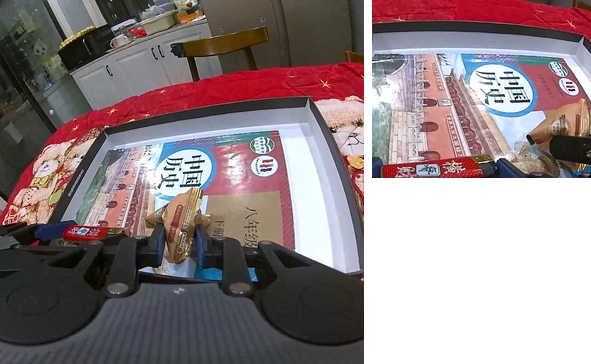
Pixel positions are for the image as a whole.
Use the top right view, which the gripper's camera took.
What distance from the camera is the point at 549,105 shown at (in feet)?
0.80

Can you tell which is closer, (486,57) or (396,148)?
(396,148)

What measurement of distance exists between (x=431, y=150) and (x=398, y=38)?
151 mm

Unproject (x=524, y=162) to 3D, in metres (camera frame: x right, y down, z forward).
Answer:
(0.040, 0.063, 0.185)

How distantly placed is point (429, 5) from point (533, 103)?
0.27 metres

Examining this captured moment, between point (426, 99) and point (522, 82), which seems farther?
point (522, 82)

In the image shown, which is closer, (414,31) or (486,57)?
(414,31)

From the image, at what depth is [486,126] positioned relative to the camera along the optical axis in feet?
0.67

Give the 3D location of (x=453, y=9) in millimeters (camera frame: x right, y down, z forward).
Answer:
(-46, -147, 383)

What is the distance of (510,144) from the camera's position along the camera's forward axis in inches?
7.72

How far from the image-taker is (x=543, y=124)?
179 mm

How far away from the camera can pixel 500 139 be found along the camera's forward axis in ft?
0.65

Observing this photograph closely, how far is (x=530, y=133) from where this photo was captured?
0.590ft

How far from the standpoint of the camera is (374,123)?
0.18 metres

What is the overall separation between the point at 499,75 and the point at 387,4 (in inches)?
10.17

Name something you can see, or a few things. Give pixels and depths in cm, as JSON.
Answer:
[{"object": "history textbook", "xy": [440, 107], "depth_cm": 20.8}, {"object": "red lighter", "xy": [432, 174], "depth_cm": 13.2}]

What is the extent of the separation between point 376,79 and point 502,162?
157mm

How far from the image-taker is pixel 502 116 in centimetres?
21.8
